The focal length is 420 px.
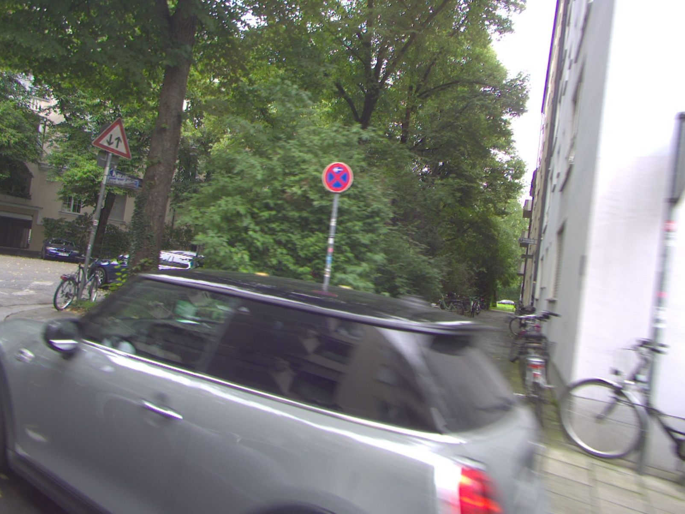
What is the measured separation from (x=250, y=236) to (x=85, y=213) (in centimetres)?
3379

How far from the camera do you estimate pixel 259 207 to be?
21.2ft

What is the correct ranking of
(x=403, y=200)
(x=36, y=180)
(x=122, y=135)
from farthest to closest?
(x=36, y=180)
(x=403, y=200)
(x=122, y=135)

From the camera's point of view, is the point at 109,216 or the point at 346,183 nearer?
the point at 346,183

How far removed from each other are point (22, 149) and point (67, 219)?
413 inches

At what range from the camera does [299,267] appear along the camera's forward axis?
634cm

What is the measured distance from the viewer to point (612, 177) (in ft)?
14.3

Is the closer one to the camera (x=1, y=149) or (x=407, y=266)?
(x=407, y=266)

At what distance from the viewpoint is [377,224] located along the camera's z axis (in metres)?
7.52

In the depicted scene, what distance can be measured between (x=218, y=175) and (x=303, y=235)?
1649 millimetres

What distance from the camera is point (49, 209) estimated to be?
32.7 m

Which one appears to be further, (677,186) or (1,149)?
(1,149)

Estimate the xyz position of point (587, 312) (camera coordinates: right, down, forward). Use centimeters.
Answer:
(251, 55, 435)

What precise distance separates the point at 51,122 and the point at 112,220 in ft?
30.4

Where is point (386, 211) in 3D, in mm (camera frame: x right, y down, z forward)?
(762, -762, 7401)

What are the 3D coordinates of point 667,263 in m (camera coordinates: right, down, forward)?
(2.92, 0.05, 3.84)

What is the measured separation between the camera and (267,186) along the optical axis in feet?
21.9

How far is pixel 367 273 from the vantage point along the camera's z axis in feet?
22.0

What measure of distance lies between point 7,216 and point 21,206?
121cm

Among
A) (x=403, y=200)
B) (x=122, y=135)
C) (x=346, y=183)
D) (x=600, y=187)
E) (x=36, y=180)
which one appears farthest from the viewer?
(x=36, y=180)

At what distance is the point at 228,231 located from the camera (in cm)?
648

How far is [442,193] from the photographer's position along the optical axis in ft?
40.6

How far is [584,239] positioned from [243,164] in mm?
5208
